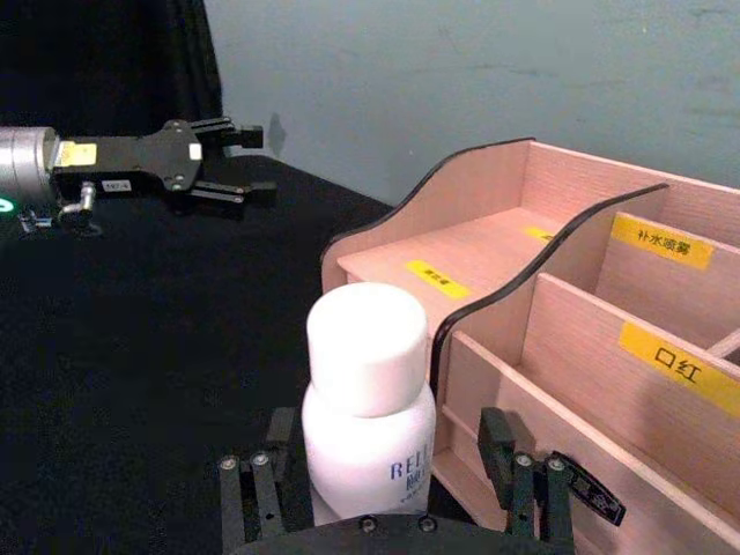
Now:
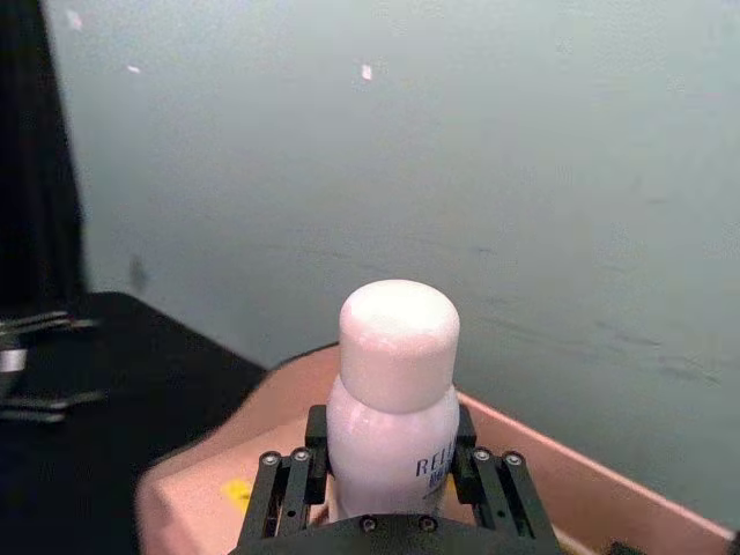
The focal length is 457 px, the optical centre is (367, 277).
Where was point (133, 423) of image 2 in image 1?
[291, 249]
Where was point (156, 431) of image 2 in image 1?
[313, 256]
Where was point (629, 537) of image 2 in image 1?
out of view
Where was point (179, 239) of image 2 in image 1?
[317, 86]
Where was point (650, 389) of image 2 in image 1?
out of view
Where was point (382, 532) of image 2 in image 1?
on the gripper
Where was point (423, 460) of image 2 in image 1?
moved
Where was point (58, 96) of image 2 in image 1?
out of view
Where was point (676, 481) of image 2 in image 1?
out of view
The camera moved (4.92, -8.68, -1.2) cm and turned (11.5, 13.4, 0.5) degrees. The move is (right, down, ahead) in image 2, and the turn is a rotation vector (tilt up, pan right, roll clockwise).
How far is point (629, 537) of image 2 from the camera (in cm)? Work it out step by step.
Match in image 1: out of view, so can't triangulate
Estimated depth ≈ 25.0 cm
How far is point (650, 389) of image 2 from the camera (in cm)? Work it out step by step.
Match in image 1: out of view, so can't triangulate
Estimated depth ≈ 32.4 cm
